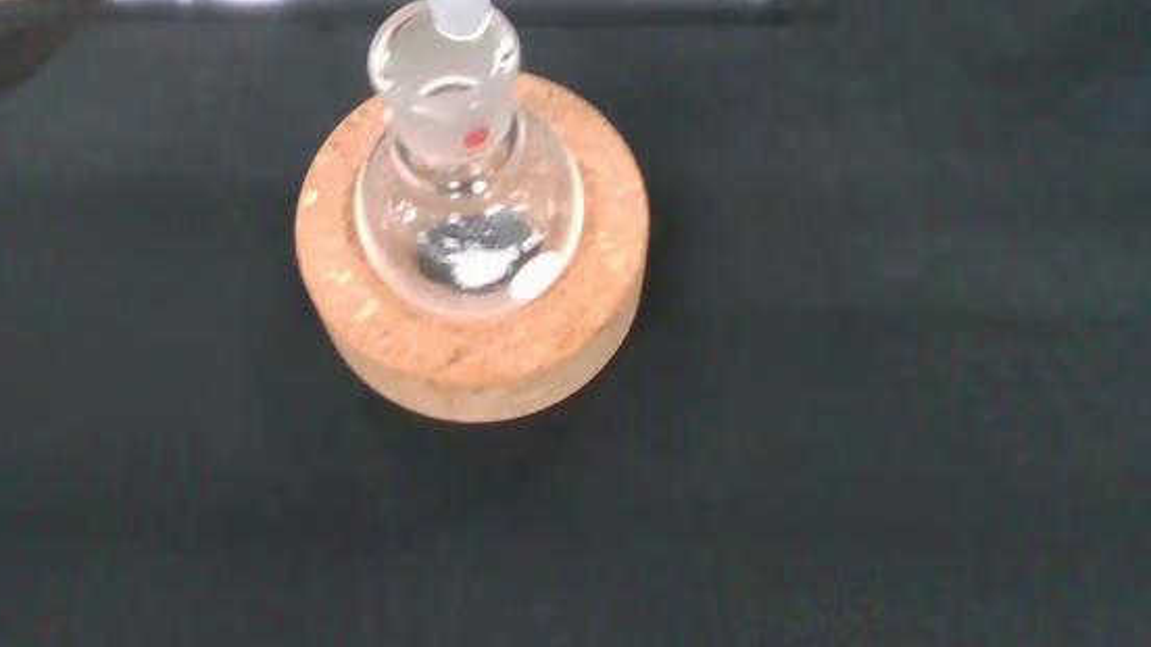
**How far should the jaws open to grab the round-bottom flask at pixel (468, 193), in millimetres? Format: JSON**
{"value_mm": 45}

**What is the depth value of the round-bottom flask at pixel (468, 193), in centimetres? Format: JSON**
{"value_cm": 25.6}

